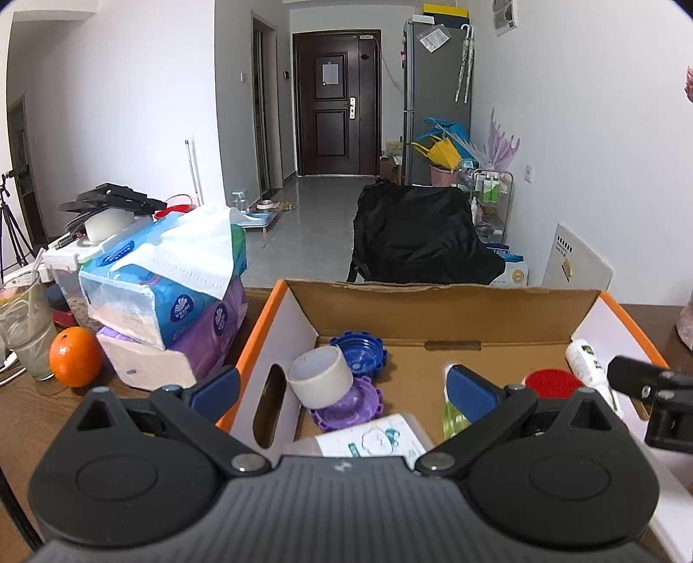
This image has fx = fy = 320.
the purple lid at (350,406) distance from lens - 0.224 m.
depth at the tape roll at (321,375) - 0.218 m.
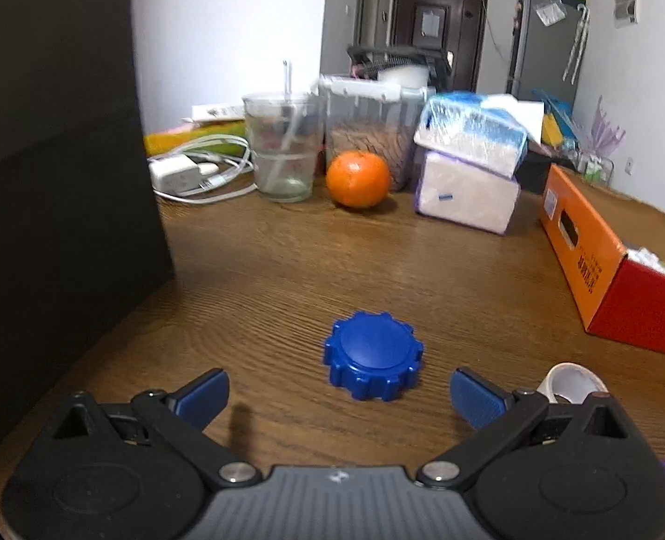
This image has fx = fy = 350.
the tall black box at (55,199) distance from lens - 0.140 m.
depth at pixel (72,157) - 0.143 m.
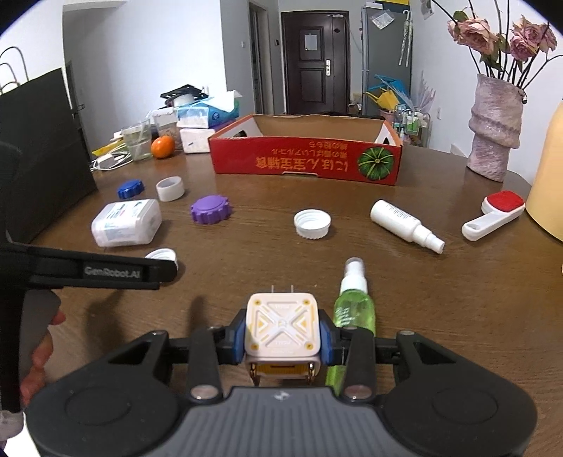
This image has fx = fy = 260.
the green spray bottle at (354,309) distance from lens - 0.180 m.
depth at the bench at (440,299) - 0.217 m.
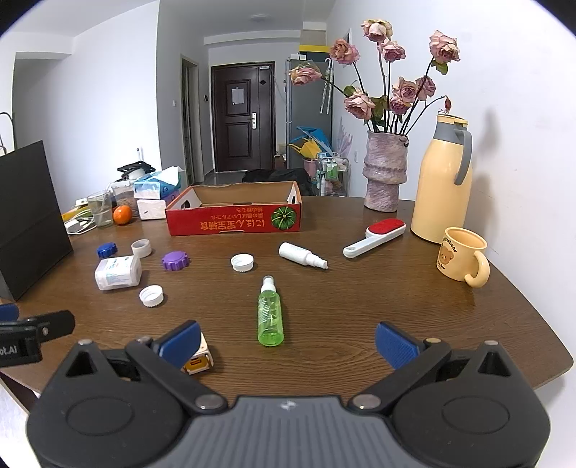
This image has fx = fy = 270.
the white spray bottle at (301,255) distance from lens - 0.497 m.
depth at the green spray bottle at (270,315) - 0.342 m.
